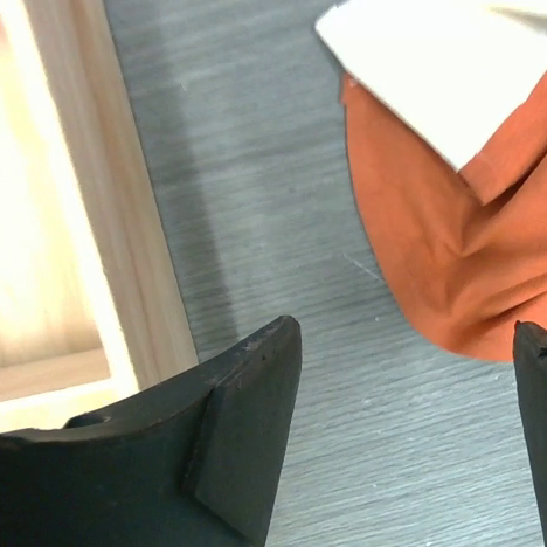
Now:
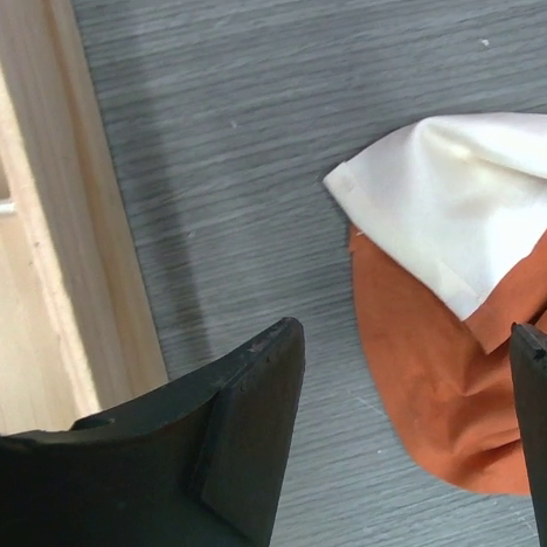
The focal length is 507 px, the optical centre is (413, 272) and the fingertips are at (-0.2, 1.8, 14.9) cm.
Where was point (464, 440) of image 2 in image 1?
[462, 302]
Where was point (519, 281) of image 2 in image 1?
[516, 129]
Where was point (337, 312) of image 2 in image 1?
[332, 170]
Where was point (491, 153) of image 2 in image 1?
out of view
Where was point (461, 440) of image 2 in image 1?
[458, 301]
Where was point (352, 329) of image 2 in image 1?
[347, 187]
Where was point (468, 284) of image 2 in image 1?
[464, 138]
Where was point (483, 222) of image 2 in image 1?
[478, 67]
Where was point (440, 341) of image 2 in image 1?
[435, 197]
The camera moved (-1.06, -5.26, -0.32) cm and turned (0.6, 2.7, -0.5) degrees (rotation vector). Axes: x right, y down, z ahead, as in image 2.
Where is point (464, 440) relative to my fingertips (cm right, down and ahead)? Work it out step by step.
Same point in image 1: (462, 302)
Lens distortion: small
With the camera's turn undone = (462, 302) rotated by (-0.6, -2.7, 0.5) degrees = (438, 308)
Shift in y = 308 - 440 = -132 px
Pixels from centre = 308 - 272 = 36 px
Depth = (focal length · move down - pixels from centre · move ahead) / shift = (507 · (-5.26) - 36 · (-0.32)) / (-132) = (-2666.82 - (-11.52)) / (-132) = -2655.3 / (-132) = 20.1 cm
Right of the camera = (x - centre x) · depth / focal length = (464 - 413) · 20.1 / 507 = 2.0 cm
Down from the camera = (y - centre y) · depth / focal length = (440 - 272) · 20.1 / 507 = 6.7 cm
From the fingertips = (right, down, depth) - fingertips = (2.0, 6.7, 20.1) - (-0.2, 1.8, 14.9) = (2.2, 4.9, 5.2) cm
Would closing now pinch that exact spot? no
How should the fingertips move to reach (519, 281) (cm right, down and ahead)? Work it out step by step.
Same point in image 1: (516, 129)
Lens distortion: small
With the camera's turn undone = (516, 129) rotated by (-0.6, -2.7, 0.5) degrees = (492, 137)
Shift in y = 137 - 281 = -144 px
Pixels from centre = 137 - 272 = -135 px
Depth = (focal length · move down - pixels from centre · move ahead) / shift = (507 · (-5.26) - (-135) · (-0.32)) / (-144) = (-2666.82 - 43.2) / (-144) = -2710.02 / (-144) = 18.8 cm
Right of the camera = (x - centre x) · depth / focal length = (519 - 413) · 18.8 / 507 = 3.9 cm
Down from the camera = (y - centre y) · depth / focal length = (281 - 272) · 18.8 / 507 = 0.3 cm
From the fingertips = (right, down, depth) - fingertips = (3.9, 0.3, 18.8) - (-0.2, 1.8, 14.9) = (4.1, -1.5, 3.9) cm
Would closing now pinch that exact spot? no
